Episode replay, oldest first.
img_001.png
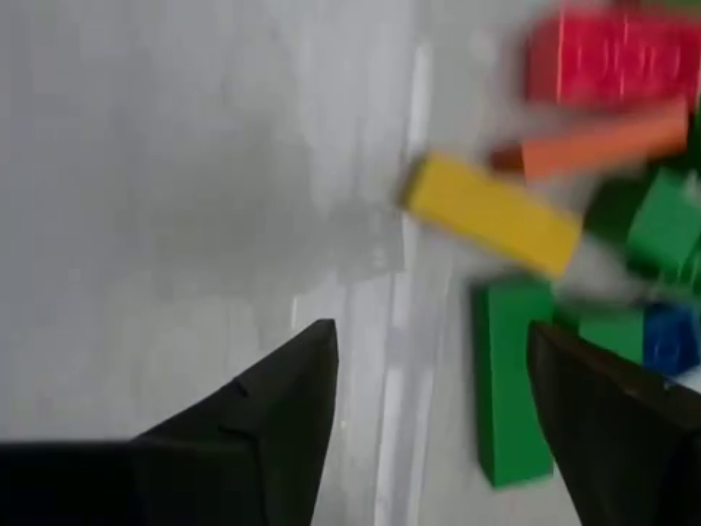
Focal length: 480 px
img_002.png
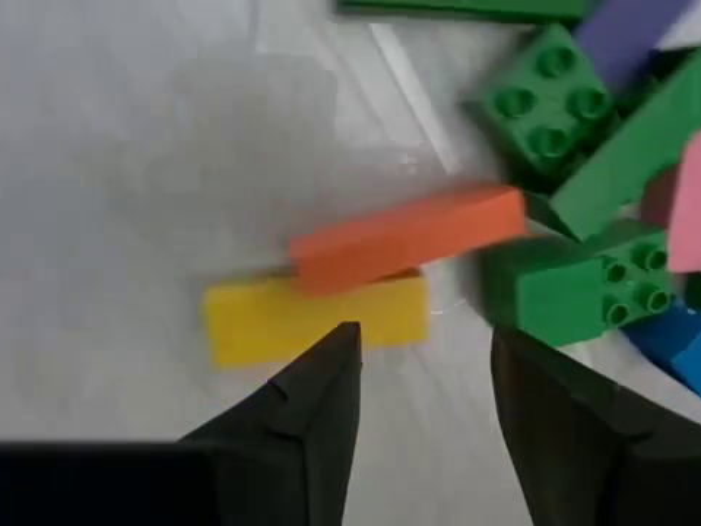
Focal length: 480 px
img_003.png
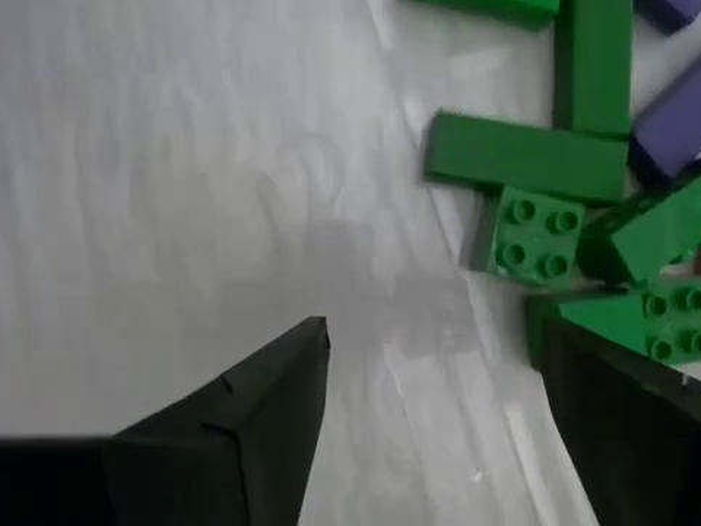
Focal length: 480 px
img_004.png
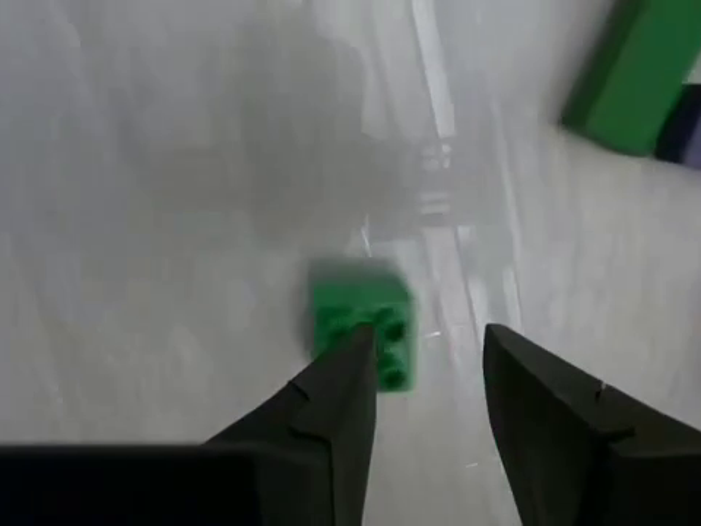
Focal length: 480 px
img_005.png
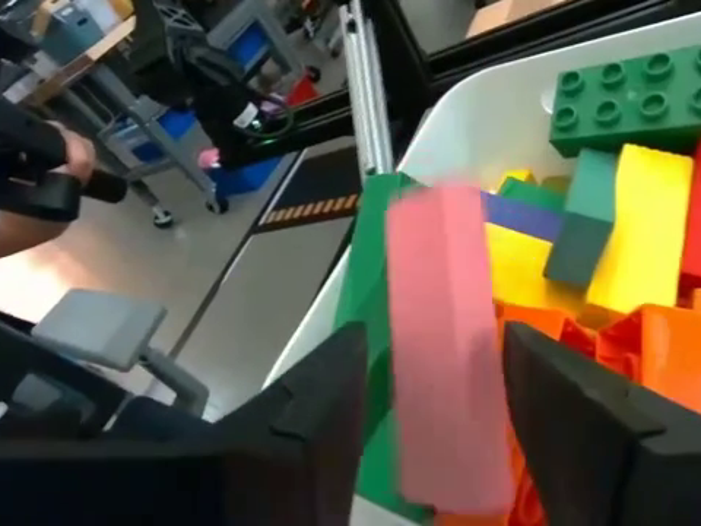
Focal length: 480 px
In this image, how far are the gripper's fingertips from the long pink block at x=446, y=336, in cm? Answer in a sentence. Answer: Right now, the long pink block at x=446, y=336 is 0.4 cm from the gripper tips.
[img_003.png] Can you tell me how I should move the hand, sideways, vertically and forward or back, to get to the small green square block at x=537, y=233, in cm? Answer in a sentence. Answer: The hand-frame displacement from the fingertips to the small green square block at x=537, y=233 is 4.4 cm to the right, 0.7 cm up and 6.6 cm forward.
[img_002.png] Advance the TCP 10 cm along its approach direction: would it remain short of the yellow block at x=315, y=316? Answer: no
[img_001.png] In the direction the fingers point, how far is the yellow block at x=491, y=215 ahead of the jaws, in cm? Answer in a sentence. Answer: Only counting the approach direction, the yellow block at x=491, y=215 is forward of the fingertip plane by 8.3 cm.
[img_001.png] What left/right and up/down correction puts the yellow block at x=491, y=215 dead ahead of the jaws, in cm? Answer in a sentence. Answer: For a straight-on approach to the yellow block at x=491, y=215, shift the end effector 3.1 cm to the right and 0.8 cm up.
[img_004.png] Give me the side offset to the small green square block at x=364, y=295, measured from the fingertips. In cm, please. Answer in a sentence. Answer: To line the gripper up with the small green square block at x=364, y=295, it needs to move 1.7 cm to the left.
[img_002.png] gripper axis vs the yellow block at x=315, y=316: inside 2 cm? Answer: no
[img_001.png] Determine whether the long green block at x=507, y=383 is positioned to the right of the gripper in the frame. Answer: yes
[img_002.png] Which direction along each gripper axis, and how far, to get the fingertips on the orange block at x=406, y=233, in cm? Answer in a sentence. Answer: To touch the orange block at x=406, y=233, the robot must shift its gripper 0.4 cm to the left, 1.4 cm up and 4.2 cm forward.
